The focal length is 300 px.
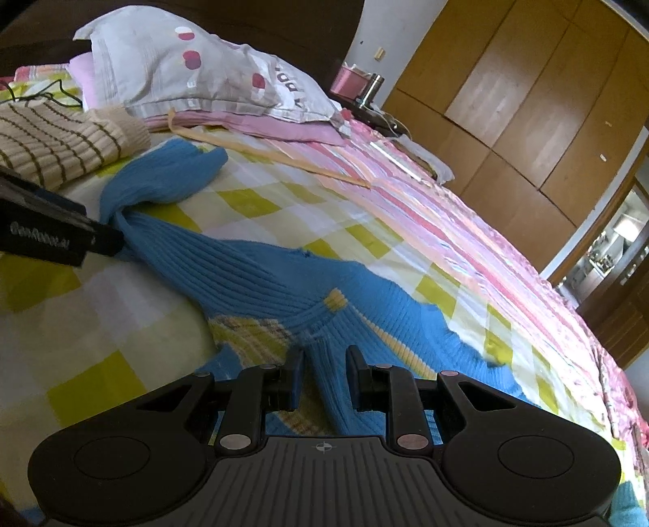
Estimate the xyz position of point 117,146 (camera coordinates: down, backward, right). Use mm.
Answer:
(-140, -241, -219)

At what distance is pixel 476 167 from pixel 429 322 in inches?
77.57

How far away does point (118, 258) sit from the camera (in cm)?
17.8

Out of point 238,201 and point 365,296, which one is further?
point 238,201

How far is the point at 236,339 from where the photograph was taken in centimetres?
16.5

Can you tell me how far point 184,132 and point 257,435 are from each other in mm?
414

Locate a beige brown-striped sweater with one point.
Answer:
[53, 150]

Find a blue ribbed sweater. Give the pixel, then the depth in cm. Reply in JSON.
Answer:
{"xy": [251, 275], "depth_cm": 20.1}

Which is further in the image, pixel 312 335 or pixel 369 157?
pixel 369 157

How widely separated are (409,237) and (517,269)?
1.555 feet

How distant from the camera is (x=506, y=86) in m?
1.459

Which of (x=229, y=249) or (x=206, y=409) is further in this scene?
(x=229, y=249)

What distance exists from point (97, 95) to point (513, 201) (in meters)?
2.202

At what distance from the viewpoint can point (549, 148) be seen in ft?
4.823

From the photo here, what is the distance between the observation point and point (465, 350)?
276mm

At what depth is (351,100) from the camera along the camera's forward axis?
1276 millimetres

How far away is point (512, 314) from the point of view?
18.22 inches

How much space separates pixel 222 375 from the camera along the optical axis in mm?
145

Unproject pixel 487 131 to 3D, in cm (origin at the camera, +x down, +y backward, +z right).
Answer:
(-101.0, -166.7, 110.5)
